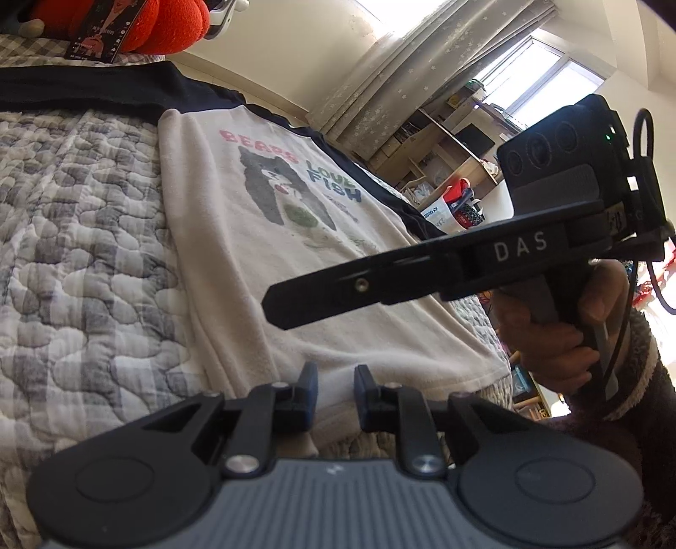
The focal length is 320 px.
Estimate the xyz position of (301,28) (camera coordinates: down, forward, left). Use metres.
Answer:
(-1.890, 1.608, 0.227)

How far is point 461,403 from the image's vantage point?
0.287ft

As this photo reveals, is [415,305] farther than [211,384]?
Yes

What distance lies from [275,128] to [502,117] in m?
2.499

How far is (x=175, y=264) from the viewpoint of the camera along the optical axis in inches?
6.20

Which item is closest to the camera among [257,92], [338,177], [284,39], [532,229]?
[532,229]

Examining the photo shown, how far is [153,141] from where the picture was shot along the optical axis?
0.682 ft

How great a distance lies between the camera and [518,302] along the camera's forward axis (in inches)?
5.78

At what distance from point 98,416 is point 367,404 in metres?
0.096

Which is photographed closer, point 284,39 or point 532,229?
point 532,229

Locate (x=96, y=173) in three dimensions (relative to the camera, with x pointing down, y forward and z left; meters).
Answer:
(-0.081, 0.151, 0.154)

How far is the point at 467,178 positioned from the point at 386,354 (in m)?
2.191

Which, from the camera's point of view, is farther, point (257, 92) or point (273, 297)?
point (257, 92)

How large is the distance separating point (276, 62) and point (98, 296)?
2401 millimetres

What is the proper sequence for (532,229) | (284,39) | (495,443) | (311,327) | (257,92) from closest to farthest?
(495,443), (532,229), (311,327), (284,39), (257,92)

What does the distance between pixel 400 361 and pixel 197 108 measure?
0.329 m

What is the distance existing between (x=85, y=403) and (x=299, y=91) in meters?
2.545

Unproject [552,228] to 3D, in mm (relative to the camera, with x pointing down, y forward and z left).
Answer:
(-24, 87, -74)

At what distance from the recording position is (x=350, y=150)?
2.371 metres

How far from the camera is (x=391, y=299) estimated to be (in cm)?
10.4

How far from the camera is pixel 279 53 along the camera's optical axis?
1.735 m

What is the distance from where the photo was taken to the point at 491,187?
2026 mm

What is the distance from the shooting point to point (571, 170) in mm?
124
